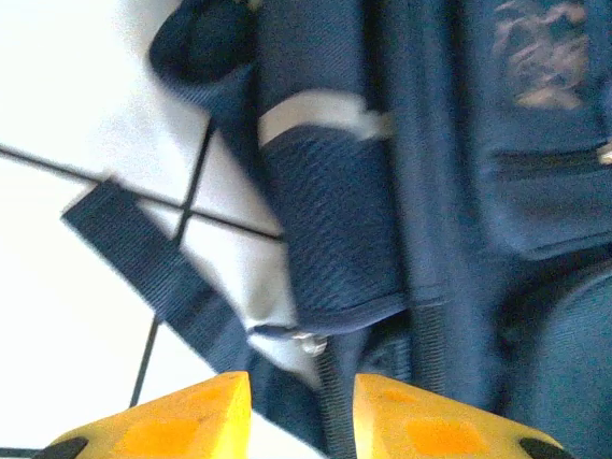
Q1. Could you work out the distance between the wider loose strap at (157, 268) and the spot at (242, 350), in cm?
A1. 4.9 centimetres

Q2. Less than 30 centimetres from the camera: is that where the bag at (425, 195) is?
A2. yes

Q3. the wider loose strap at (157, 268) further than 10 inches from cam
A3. no

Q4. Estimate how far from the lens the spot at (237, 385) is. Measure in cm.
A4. 8.0 centimetres

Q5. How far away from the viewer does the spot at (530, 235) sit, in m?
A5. 0.172 metres

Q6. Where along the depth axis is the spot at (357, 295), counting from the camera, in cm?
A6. 14.9 centimetres

